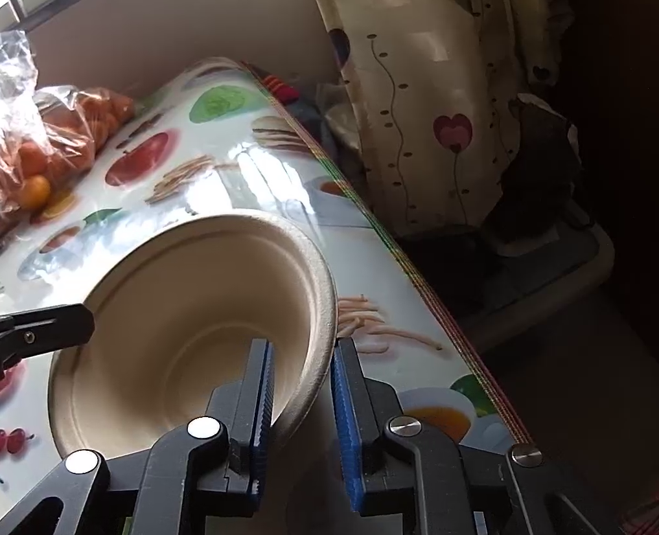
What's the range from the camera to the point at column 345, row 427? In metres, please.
Roughly 0.086 m
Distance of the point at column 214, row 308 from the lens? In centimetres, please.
Roughly 18.6 cm
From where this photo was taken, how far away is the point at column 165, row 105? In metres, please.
Roughly 0.444 m
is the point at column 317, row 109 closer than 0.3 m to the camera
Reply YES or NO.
NO
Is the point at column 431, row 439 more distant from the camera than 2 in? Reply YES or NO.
YES
